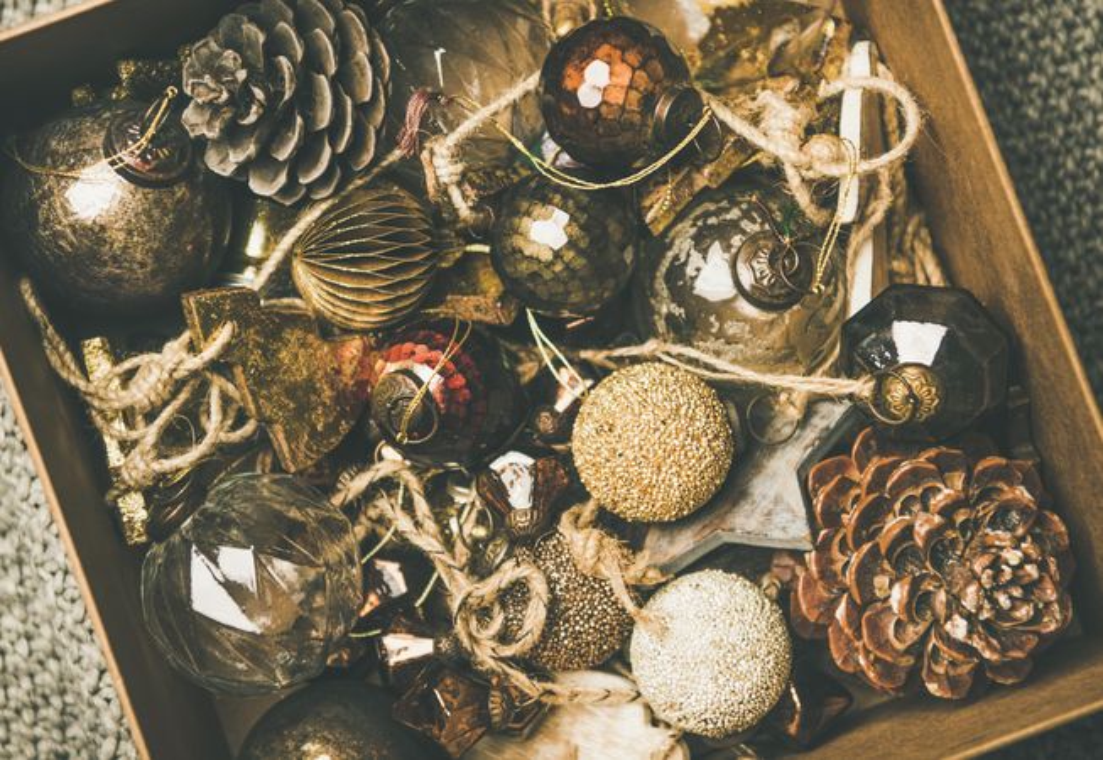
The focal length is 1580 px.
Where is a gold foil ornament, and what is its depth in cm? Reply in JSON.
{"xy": [286, 370], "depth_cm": 57.3}
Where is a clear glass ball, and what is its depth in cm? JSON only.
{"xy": [254, 586], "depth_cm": 54.9}
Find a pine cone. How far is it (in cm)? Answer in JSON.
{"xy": [931, 568], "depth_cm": 55.2}
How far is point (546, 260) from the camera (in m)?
0.549
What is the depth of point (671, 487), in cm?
55.9
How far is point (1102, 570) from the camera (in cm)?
55.5
